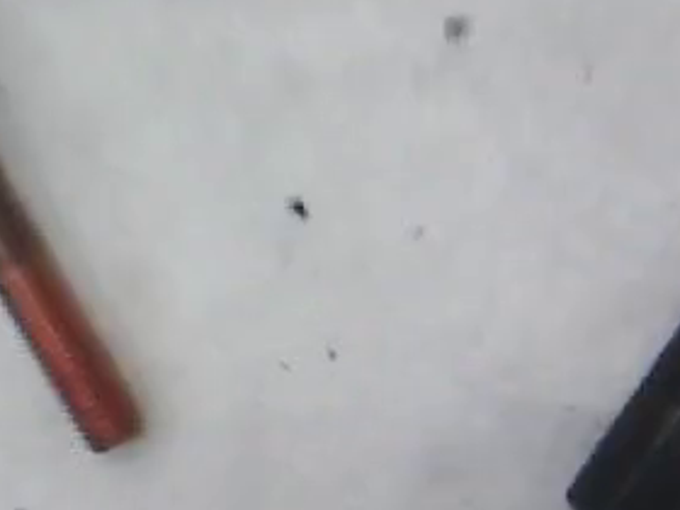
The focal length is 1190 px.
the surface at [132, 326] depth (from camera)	183 mm
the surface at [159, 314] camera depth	182 mm
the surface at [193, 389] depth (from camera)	183 mm
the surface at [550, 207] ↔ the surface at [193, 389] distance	60 mm
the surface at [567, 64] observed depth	172 mm
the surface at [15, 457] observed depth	187 mm
